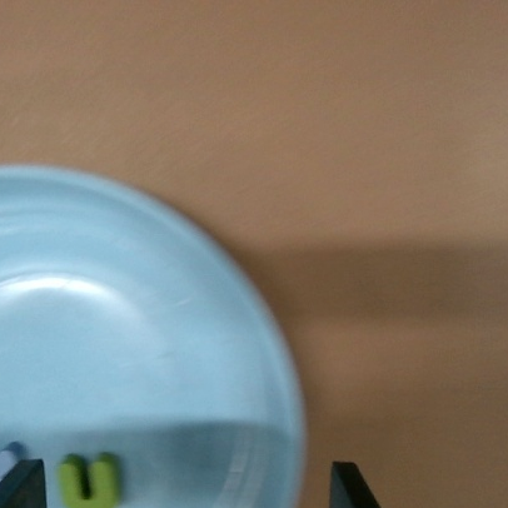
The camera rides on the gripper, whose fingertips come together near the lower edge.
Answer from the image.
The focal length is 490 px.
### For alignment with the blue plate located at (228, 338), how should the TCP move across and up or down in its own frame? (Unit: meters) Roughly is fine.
The in-plane displacement from the gripper axis to the blue plate located at (228, 338) amounts to 0.01 m right and 0.05 m up.

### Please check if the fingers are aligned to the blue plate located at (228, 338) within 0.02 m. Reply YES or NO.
NO

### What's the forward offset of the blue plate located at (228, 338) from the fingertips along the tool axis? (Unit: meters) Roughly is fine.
The blue plate located at (228, 338) is 0.03 m ahead.

